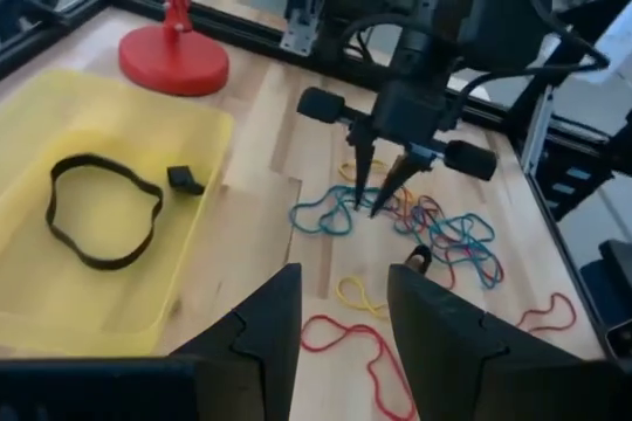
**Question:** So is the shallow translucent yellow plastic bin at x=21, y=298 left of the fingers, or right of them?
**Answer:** I'm going with left.

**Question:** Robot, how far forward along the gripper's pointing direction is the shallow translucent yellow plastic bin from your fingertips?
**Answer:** Looks like 5.7 inches.

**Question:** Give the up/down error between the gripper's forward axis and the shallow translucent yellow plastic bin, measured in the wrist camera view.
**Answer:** About 4.0 inches down.

